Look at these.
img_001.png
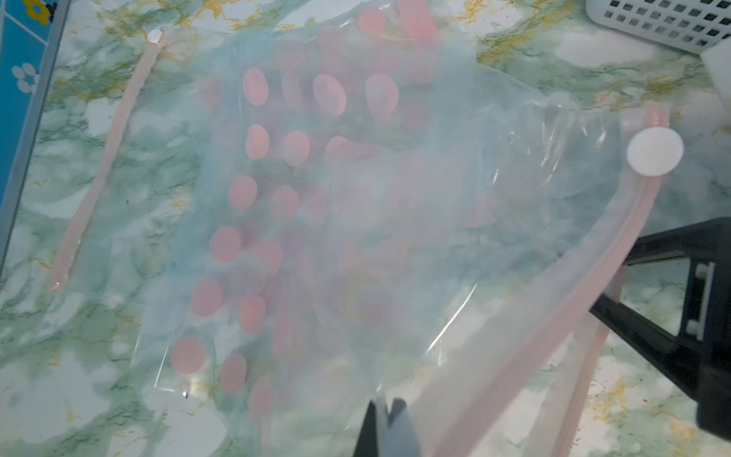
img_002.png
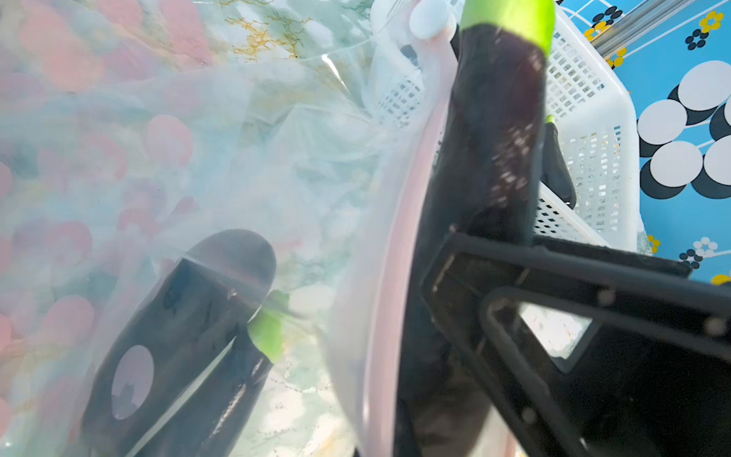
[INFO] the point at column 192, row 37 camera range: 31 centimeters
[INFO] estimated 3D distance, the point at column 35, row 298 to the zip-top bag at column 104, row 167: 9 centimeters
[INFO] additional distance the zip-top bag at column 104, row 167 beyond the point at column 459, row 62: 15 centimeters
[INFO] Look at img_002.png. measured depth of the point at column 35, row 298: 22 centimeters
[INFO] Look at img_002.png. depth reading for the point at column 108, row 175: 25 centimeters
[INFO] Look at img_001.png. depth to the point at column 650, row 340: 14 centimeters
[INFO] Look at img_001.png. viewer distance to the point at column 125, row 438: 27 centimeters
